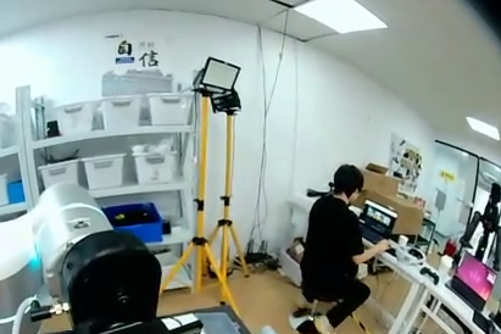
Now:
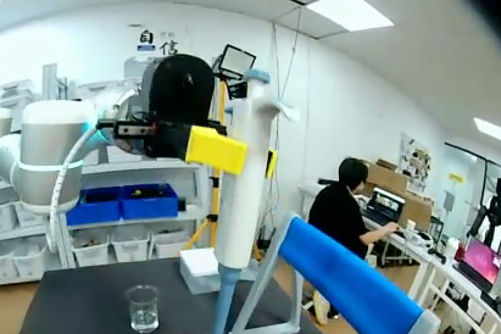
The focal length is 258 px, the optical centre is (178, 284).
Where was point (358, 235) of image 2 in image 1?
[351, 256]
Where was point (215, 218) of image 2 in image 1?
[201, 242]
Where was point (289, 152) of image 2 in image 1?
[277, 161]
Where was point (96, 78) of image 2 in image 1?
[73, 98]
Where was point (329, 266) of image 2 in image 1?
out of view
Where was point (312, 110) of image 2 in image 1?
[300, 117]
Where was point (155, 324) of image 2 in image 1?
out of view
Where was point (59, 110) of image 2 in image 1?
out of view
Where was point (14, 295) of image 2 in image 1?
hidden
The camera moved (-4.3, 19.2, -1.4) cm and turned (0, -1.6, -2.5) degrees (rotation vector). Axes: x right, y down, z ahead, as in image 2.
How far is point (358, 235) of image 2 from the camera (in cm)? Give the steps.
In image 1: (351, 256)
Lens distortion: too large to triangulate
Estimated depth ≈ 133.2 cm
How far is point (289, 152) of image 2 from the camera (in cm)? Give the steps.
In image 1: (277, 161)
Lens distortion: too large to triangulate
Estimated depth ≈ 230.4 cm
